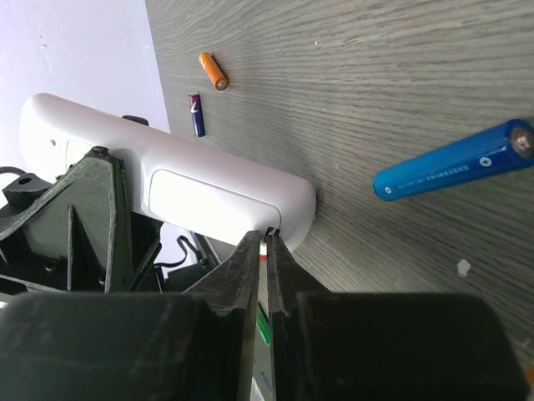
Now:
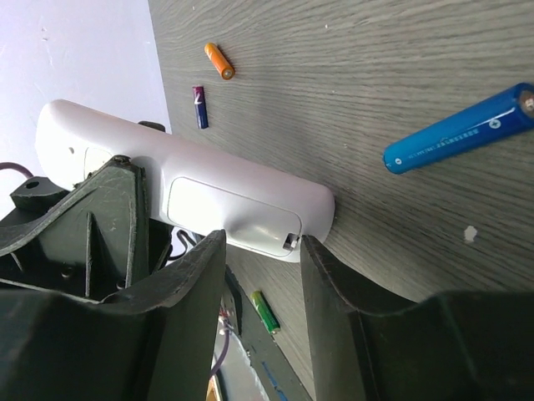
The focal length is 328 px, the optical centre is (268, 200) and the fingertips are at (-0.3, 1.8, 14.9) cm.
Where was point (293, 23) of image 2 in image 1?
[283, 38]
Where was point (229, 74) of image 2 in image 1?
[223, 85]
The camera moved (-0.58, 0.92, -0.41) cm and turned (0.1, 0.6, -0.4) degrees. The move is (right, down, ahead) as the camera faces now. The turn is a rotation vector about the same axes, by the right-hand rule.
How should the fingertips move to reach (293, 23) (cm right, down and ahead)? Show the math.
Same point in image 1: (283, 38)
Lens distortion: small
With the camera's turn undone = (283, 38) rotated by (-0.1, -0.6, 0.4) degrees = (281, 39)
Disparity in y = 39 - 23 = 16 px
Pixels from centre = 39 - 200 = -161 px
Depth = (focal length * move down - pixels from centre * move ahead) / disparity = (328 * 0.92 - (-161) * (-0.41)) / 16 = (301.76 - 66.01) / 16 = 235.75 / 16 = 14.7 cm
Right of the camera = (x - centre x) * depth / focal length = (293 - 268) * 14.7 / 328 = 1.1 cm
Down from the camera = (y - centre y) * depth / focal length = (23 - 200) * 14.7 / 328 = -7.9 cm
From the fingertips = (right, down, depth) - fingertips = (1.1, -7.9, 14.7) - (-0.3, 1.8, 14.9) = (1.4, -9.7, -0.2) cm
Between the fingers? no
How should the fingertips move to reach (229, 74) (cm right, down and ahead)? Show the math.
Same point in image 1: (223, 85)
Lens distortion: small
With the camera's turn undone = (223, 85) rotated by (-0.1, -0.6, 0.4) degrees = (220, 85)
Disparity in y = 85 - 74 = 11 px
Pixels from centre = 85 - 200 = -115 px
Depth = (focal length * move down - pixels from centre * move ahead) / disparity = (328 * 0.92 - (-115) * (-0.41)) / 11 = (301.76 - 47.15) / 11 = 254.61 / 11 = 23.1 cm
Right of the camera = (x - centre x) * depth / focal length = (229 - 268) * 23.1 / 328 = -2.7 cm
Down from the camera = (y - centre y) * depth / focal length = (74 - 200) * 23.1 / 328 = -8.9 cm
From the fingertips = (right, down, depth) - fingertips = (-2.7, -8.9, 23.1) - (-0.3, 1.8, 14.9) = (-2.4, -10.7, 8.2) cm
Between the fingers? no
